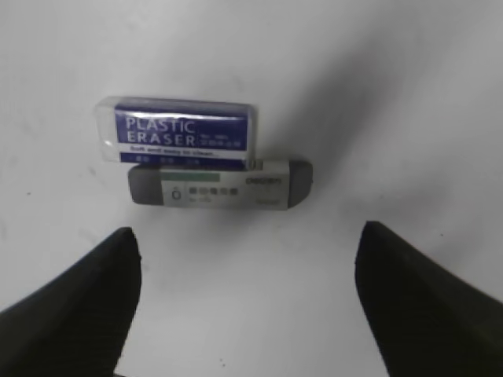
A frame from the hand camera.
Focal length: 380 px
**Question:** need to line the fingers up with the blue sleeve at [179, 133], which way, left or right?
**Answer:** left

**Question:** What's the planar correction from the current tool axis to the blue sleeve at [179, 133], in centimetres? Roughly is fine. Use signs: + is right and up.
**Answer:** (-2, 3)

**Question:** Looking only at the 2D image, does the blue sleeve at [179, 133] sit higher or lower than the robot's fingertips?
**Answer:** higher

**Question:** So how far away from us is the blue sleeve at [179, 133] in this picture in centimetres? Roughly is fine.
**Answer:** 13

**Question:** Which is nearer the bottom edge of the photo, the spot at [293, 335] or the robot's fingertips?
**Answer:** the spot at [293, 335]

